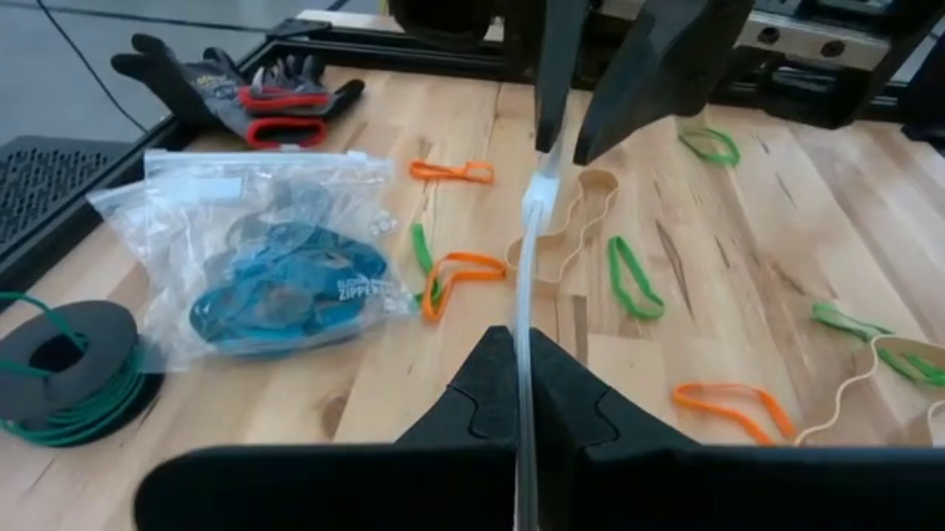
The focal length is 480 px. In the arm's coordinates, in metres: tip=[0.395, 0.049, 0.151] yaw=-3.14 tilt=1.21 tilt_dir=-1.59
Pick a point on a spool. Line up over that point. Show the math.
Spool: at (67, 373)
Spot straight below the gripper: below the image
Error right in the image: about -0.204 m
Error up in the image: about 0.069 m
Image right, in the arm's axes = (cos(yaw), sin(yaw)) = (cos(-3.14), sin(-3.14)) = (-1.000, -0.002)
Image up, in the arm's axes = (-sin(yaw), cos(yaw)) = (0.002, -1.000)
Move = error right * image right + error up * image up = -0.204 * (-1.000, -0.002) + 0.069 * (0.002, -1.000) = (0.204, -0.069) m
Goal = tip + move = (0.395, 0.049) + (0.204, -0.069) = (0.599, -0.020) m
Distance to move = sqrt(0.204^2 + (-0.069)^2) = 0.215 m
Lined up already (within 0.02 m)? 0.215 >= 0.02, so no
